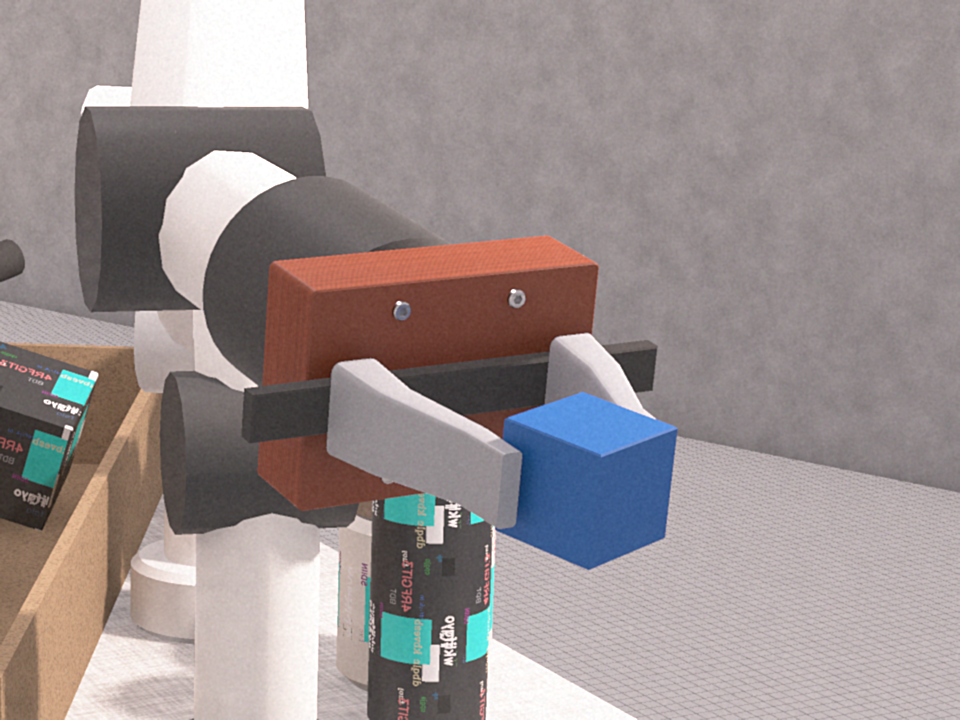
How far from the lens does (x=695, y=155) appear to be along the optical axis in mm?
4609

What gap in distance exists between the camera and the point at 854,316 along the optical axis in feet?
14.66

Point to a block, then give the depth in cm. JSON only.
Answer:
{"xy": [590, 479], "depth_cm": 61.3}

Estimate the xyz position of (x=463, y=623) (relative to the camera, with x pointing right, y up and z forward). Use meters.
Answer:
(-0.007, -0.114, 1.144)

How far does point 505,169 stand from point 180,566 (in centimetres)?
361.0

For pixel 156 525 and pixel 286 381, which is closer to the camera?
pixel 286 381

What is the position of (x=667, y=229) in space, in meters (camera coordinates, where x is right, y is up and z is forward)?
(0.331, 0.231, 4.667)

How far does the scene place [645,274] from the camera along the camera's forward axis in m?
4.71

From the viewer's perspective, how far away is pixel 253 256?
0.72 m

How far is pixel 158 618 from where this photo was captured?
1.28 meters

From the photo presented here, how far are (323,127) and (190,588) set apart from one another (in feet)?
12.73

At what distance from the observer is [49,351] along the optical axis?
1.58 metres

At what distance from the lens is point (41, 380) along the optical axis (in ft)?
4.78

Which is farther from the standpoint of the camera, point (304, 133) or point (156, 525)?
point (156, 525)

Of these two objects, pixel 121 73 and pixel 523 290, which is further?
pixel 121 73

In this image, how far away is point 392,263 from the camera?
0.68 meters

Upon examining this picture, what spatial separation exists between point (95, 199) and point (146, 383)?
19.11 inches

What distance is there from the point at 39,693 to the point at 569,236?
12.257ft
